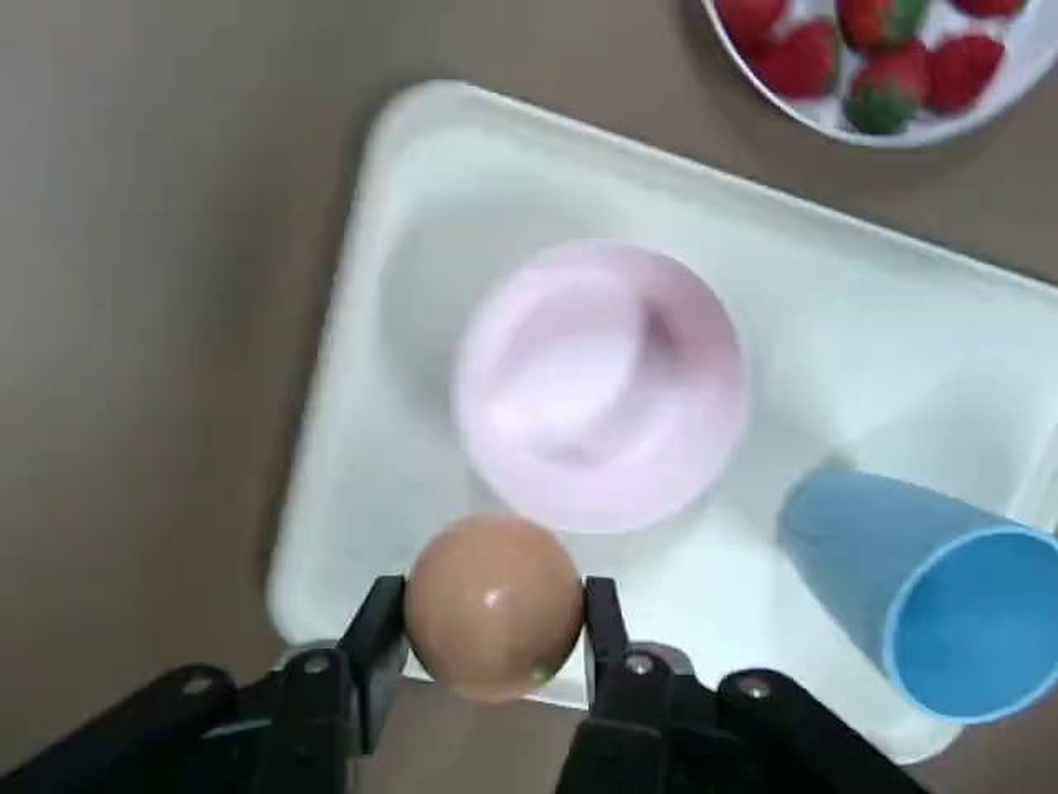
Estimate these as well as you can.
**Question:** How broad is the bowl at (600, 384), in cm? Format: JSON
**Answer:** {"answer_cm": 11.6}

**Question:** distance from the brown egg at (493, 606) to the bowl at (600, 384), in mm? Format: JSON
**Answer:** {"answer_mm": 163}

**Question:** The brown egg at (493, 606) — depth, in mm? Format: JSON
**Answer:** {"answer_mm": 137}

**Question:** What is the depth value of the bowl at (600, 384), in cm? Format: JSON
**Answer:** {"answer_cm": 28.6}

